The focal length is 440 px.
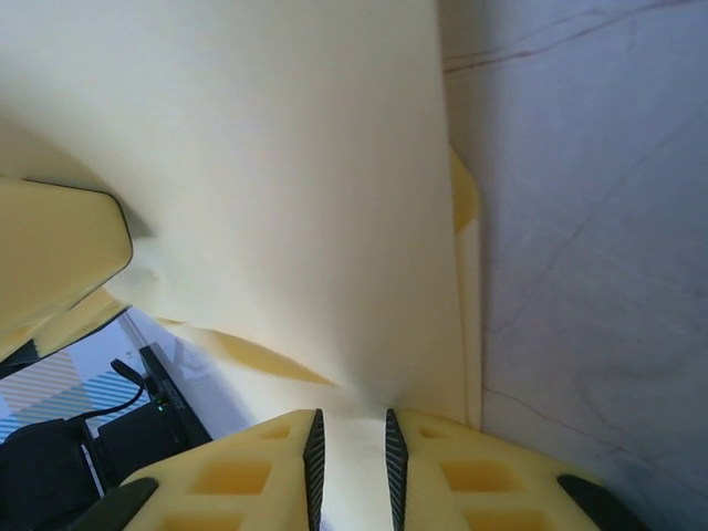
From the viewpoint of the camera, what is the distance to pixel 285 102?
0.069 m

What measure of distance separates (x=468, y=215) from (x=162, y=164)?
7.5 centimetres

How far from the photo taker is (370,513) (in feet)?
0.425

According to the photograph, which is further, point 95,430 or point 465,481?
point 95,430

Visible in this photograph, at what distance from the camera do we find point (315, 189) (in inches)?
2.94

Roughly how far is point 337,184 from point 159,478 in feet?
0.171

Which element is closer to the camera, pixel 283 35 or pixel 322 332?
pixel 283 35

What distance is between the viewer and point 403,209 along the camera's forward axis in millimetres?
67

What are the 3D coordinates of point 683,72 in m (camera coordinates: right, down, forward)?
(0.030, -0.018, 0.039)

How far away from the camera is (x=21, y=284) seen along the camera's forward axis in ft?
0.260

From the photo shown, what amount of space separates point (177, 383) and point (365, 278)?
342mm

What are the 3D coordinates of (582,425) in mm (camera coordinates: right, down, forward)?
(33, 22, 61)

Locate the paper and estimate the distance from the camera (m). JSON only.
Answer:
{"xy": [289, 166], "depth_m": 0.076}

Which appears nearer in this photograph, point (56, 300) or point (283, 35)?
point (283, 35)

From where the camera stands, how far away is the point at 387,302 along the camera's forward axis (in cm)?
7.8

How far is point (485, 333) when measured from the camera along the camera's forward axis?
0.070m

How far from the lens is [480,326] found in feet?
0.227
